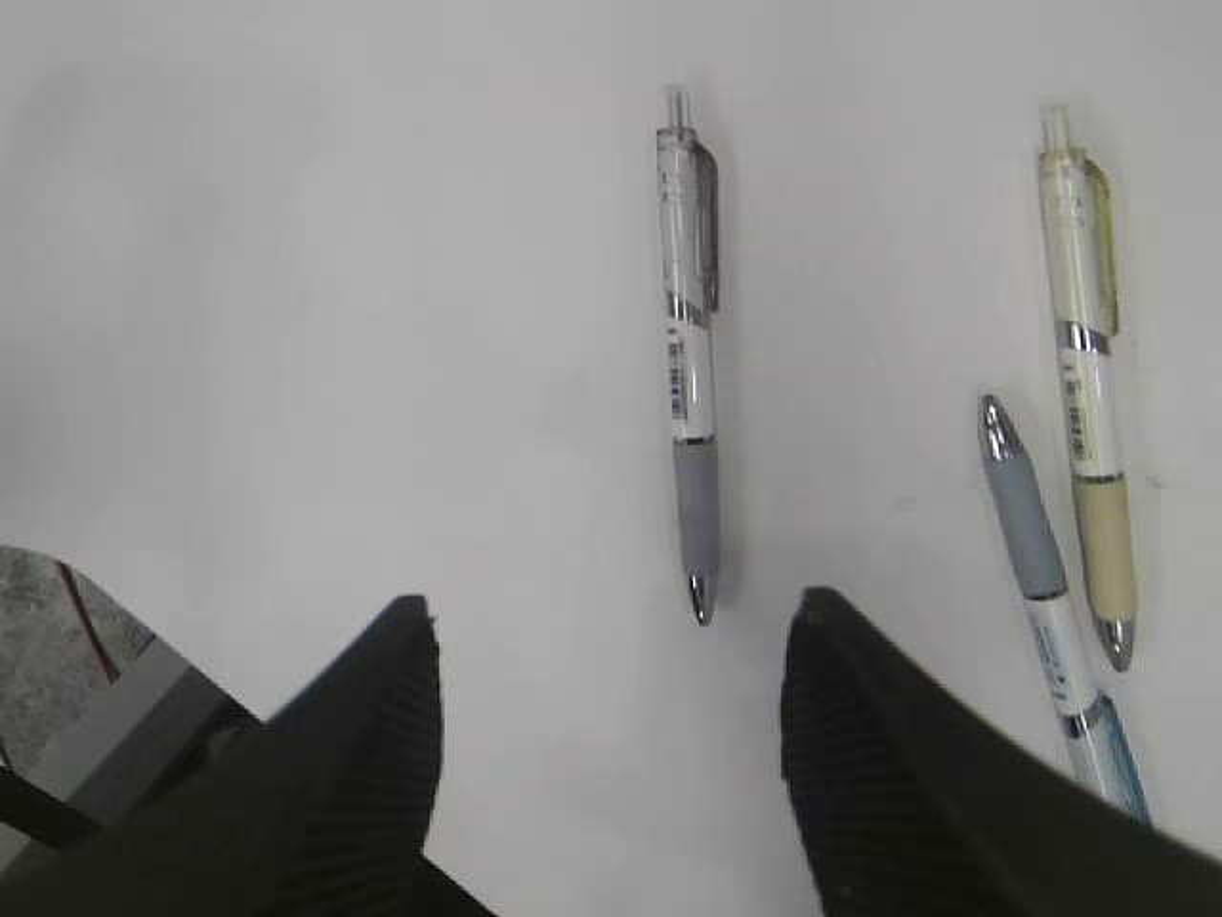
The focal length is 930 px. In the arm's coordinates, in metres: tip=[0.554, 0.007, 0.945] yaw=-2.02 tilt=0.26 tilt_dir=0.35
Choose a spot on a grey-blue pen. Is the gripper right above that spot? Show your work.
Grey-blue pen: at (1093, 726)
Spot straight below the gripper: (694, 388)
Offset right in the image ≈ 0.110 m
Offset up in the image ≈ -0.088 m
Image right, in the arm's axes = (cos(yaw), sin(yaw)) = (cos(-2.02), sin(-2.02)) = (-0.434, -0.901)
Image up, in the arm's axes = (-sin(yaw), cos(yaw)) = (0.901, -0.434)
Move = offset right × image right + offset up × image up = 0.110 × (-0.434, -0.901) + (-0.088) × (0.901, -0.434) = (-0.127, -0.061) m
Goal = tip + move = (0.554, 0.007) + (-0.127, -0.061) = (0.427, -0.054) m
Distance to move = √((-0.127)² + (-0.061)²) = 0.141 m
Lined up (within 0.02 m)? 0.141 ≥ 0.02, so no
